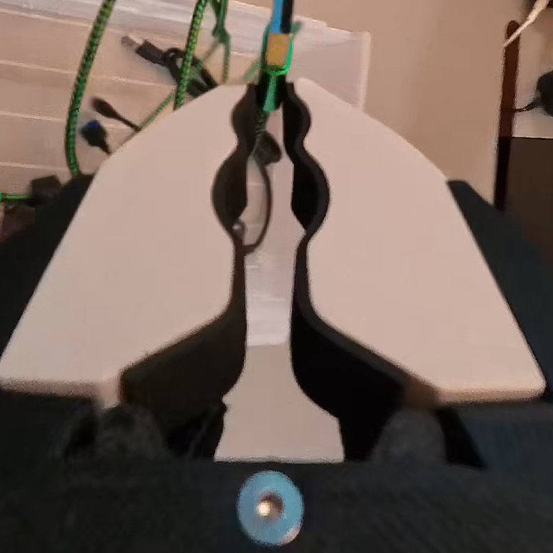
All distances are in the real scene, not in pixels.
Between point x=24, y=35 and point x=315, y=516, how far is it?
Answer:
39.2 cm
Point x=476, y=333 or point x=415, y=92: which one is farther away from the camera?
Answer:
Point x=415, y=92
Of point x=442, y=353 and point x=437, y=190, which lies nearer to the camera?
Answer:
Point x=442, y=353
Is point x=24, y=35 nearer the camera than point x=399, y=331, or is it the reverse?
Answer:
Point x=399, y=331
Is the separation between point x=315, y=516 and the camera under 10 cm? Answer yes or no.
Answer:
Yes
